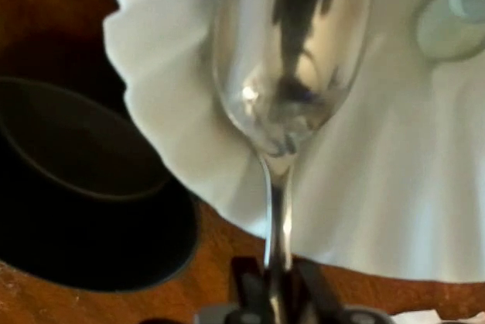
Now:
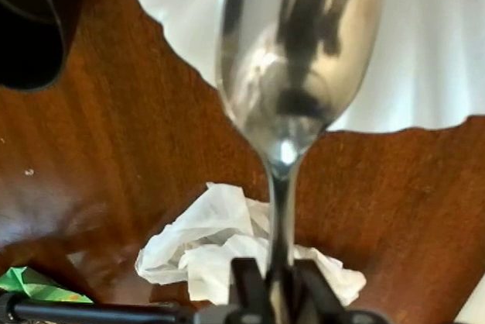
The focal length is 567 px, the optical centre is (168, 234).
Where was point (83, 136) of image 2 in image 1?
hidden
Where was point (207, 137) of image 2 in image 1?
hidden
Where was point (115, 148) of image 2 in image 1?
hidden
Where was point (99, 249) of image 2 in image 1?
out of view
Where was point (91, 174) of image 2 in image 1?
out of view
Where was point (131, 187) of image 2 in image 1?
out of view
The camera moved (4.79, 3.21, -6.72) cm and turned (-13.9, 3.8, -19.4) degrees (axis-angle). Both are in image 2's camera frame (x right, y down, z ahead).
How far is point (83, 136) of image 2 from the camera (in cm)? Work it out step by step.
Same point in image 1: hidden, so can't triangulate
Depth ≈ 34.4 cm
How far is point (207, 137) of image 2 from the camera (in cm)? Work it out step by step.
Same point in image 1: hidden, so can't triangulate
Depth ≈ 30.5 cm
